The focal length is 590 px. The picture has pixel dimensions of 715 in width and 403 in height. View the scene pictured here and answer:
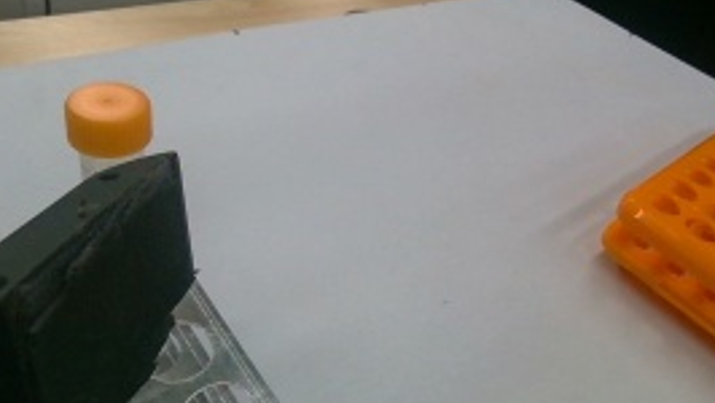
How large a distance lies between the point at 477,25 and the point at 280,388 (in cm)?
41.6

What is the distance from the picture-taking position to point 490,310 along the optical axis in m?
0.289

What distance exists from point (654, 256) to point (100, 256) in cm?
29.4

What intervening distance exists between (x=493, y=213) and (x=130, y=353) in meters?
0.287

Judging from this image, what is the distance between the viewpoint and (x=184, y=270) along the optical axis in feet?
0.297

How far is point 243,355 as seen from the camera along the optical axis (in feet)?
0.561

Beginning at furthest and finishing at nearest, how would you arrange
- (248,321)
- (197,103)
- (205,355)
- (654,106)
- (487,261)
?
1. (654,106)
2. (197,103)
3. (487,261)
4. (248,321)
5. (205,355)

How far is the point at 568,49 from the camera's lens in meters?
0.536

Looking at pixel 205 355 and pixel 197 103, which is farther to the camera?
pixel 197 103

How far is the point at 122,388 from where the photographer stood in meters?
0.077

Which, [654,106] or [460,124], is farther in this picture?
[654,106]

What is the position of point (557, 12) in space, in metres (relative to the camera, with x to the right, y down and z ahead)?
(0.219, -0.207, 0.608)

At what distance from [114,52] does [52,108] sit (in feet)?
0.246

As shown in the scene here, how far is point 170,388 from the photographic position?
16.1 cm

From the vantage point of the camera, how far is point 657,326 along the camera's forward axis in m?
0.294

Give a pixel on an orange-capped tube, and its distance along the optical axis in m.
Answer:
[108, 127], 0.155 m

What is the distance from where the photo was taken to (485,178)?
14.47 inches

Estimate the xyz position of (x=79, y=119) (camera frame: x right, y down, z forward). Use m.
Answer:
(-0.071, -0.021, 0.155)
